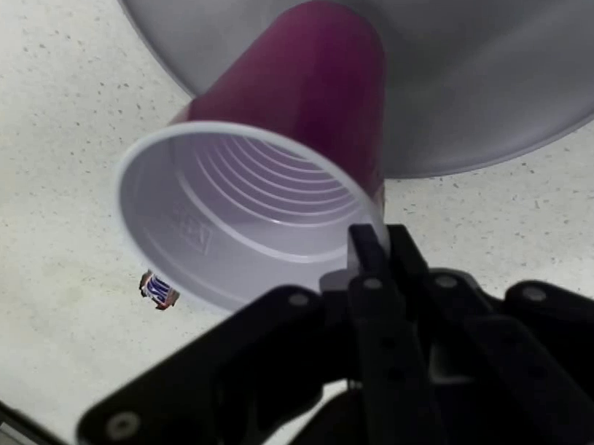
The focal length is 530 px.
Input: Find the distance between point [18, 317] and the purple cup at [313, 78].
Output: They're about 0.450 m apart.
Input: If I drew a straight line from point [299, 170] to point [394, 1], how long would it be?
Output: It comes to 0.092 m.
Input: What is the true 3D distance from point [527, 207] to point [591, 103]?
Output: It comes to 0.073 m.
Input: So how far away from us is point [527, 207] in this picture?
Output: Around 0.305 m.
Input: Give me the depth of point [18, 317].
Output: The camera is 0.503 m from point [18, 317].
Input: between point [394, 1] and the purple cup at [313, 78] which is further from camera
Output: Point [394, 1], by depth.
